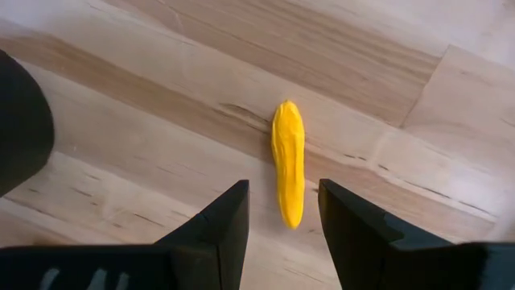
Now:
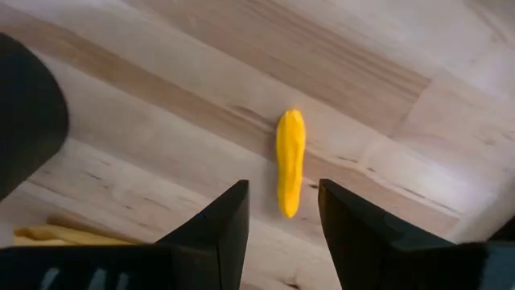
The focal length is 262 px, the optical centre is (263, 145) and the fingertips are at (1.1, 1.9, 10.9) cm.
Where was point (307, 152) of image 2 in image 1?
[308, 150]
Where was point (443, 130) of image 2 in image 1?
[462, 115]
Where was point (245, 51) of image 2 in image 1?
[233, 43]
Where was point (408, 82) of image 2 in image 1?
[415, 63]
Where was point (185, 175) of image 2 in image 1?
[178, 186]
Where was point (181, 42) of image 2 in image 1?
[166, 40]
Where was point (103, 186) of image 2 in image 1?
[91, 203]
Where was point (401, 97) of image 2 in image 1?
[408, 80]
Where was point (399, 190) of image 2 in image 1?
[418, 190]
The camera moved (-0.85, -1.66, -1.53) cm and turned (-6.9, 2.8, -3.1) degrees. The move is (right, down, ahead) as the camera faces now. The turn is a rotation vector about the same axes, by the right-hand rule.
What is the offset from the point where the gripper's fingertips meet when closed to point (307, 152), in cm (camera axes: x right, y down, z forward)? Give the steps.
In image 1: (308, 150)
Lens distortion: small
With the camera's turn undone = (308, 150) rotated by (6.9, -2.8, 3.1) degrees = (296, 121)
Disparity in y = 121 - 152 = -31 px
Pixels from centre = 121 - 145 = -24 px
Depth = (focal length · move down - pixels from centre · move ahead) / disparity = (262 · (-1.66) - (-24) · (-1.53)) / (-31) = (-434.92 - 36.72) / (-31) = -471.64 / (-31) = 15.2 cm
Right of the camera = (x - centre x) · depth / focal length = (307 - 263) · 15.2 / 262 = 2.6 cm
Down from the camera = (y - centre y) · depth / focal length = (152 - 145) · 15.2 / 262 = 0.4 cm
Offset = (right, down, depth) - fingertips = (2.6, 0.4, 15.2) - (1.1, 1.9, 10.9) = (1.5, -1.5, 4.3) cm
Between the fingers? no
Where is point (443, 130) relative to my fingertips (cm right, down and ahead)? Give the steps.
In image 1: (462, 115)
Lens distortion: small
With the camera's turn undone = (462, 115) rotated by (6.9, -2.8, 3.1) degrees = (448, 94)
Disparity in y = 94 - 130 = -36 px
Pixels from centre = 94 - 145 = -51 px
Depth = (focal length · move down - pixels from centre · move ahead) / disparity = (262 · (-1.66) - (-51) · (-1.53)) / (-36) = (-434.92 - 78.03) / (-36) = -512.95 / (-36) = 14.2 cm
Right of the camera ≈ 9.9 cm
Down from the camera ≈ -0.9 cm
Offset = (right, down, depth) - fingertips = (9.9, -0.9, 14.2) - (1.1, 1.9, 10.9) = (8.8, -2.8, 3.3) cm
Between the fingers? no
